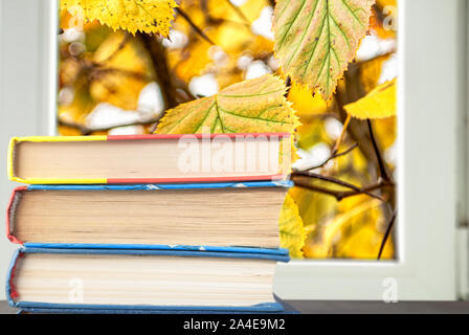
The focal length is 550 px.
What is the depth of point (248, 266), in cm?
25.9
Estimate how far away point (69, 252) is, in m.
0.26
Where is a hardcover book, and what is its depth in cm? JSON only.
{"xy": [149, 215], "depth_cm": 26.3}
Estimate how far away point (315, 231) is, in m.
0.36
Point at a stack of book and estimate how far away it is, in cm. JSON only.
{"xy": [147, 223], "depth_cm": 26.3}
